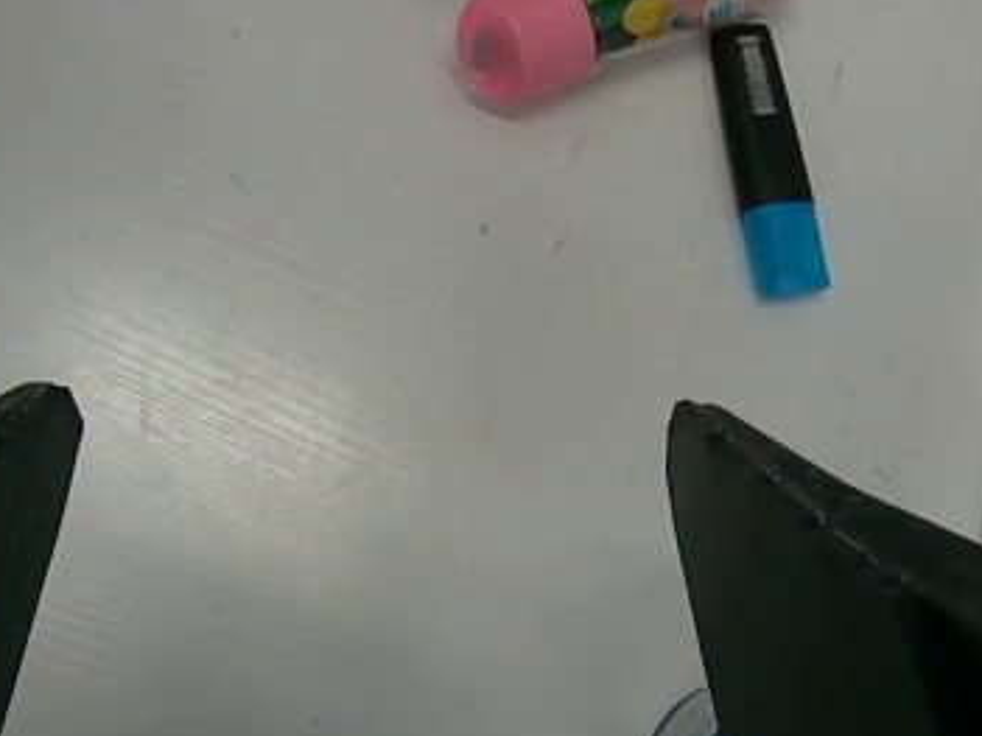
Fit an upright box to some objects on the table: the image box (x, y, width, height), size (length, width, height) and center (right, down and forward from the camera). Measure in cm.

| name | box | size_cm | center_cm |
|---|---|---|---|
| black and blue marker | [708, 25, 123, 274] | [10.4, 2.6, 1.6] | [9.9, -7.6, 41.0] |

